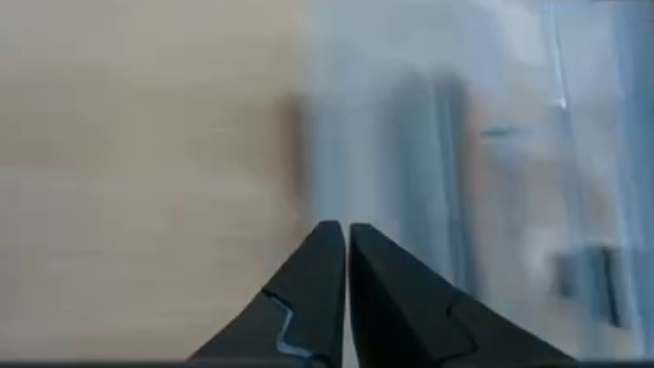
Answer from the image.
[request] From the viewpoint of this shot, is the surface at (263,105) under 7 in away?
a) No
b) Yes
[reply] a
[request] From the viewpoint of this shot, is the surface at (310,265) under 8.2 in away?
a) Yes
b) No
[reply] a
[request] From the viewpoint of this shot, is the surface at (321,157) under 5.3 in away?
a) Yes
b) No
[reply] b
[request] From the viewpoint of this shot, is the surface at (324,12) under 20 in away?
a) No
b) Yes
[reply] b
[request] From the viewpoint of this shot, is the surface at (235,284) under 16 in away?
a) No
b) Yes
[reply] b
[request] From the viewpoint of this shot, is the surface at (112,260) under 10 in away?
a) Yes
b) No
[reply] a
